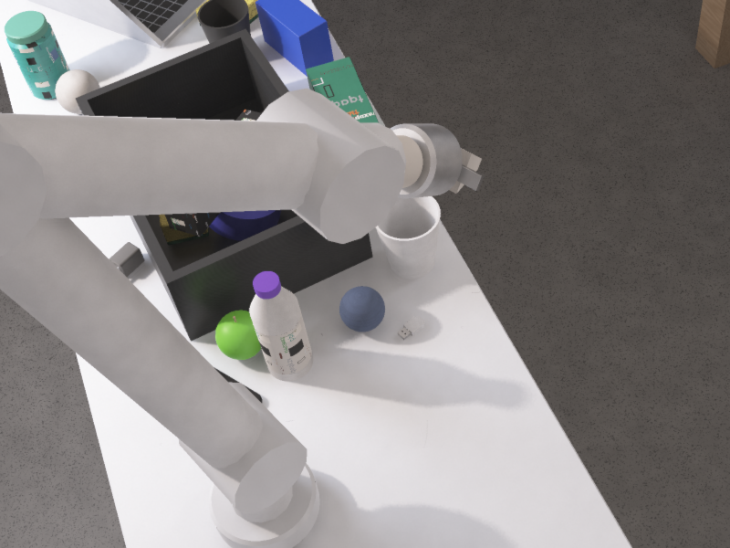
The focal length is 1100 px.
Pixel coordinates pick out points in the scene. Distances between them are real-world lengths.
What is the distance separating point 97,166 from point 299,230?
2.019 ft

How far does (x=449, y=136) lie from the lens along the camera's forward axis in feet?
3.356

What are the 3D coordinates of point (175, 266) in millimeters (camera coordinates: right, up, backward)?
(-253, 10, -1467)

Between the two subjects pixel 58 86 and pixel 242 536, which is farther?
pixel 58 86

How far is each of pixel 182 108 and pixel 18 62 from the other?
0.273m

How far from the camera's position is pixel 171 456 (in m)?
1.290

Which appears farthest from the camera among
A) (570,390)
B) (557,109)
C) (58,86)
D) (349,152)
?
(557,109)

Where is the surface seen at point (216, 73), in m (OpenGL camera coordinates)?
(-0.215, 0.290, -1.587)

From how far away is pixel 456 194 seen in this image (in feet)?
8.271

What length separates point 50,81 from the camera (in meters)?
1.679

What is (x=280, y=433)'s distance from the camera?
109.2 centimetres

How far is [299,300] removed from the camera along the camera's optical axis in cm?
141.0

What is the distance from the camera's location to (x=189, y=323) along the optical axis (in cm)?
136.6

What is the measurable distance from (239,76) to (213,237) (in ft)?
0.881

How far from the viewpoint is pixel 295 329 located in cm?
126.8

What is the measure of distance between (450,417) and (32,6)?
3.555 feet

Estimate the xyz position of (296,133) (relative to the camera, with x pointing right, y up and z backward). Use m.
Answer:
(-0.054, 0.110, -0.858)

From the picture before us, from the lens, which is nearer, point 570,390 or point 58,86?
point 58,86

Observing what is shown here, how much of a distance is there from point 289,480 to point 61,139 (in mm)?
523

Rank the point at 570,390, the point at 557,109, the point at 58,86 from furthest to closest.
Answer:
the point at 557,109, the point at 570,390, the point at 58,86

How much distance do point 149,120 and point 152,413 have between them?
29.6 cm

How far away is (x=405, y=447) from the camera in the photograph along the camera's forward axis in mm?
1262
